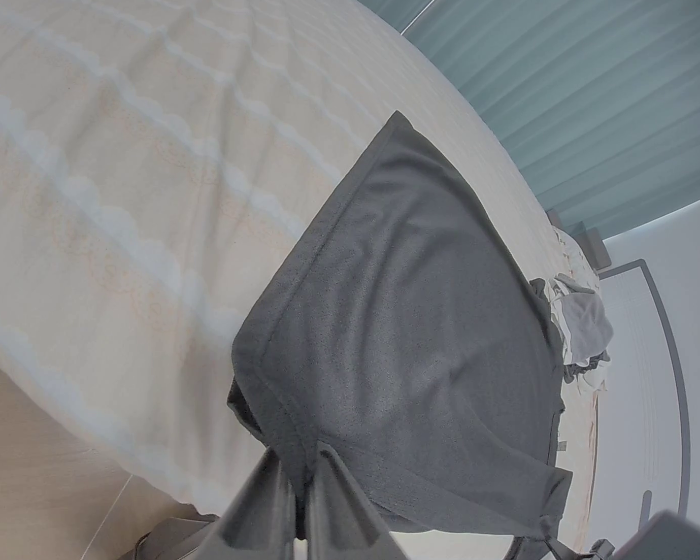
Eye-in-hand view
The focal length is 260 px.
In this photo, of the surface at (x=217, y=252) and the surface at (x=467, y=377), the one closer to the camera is the surface at (x=217, y=252).
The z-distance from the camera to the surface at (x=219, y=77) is 175 mm.
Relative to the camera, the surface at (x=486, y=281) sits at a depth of 311 mm.
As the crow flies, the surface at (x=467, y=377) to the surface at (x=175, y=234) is 243 mm.
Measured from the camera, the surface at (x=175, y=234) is 116 mm away.
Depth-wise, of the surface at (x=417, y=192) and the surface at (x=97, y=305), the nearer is the surface at (x=97, y=305).
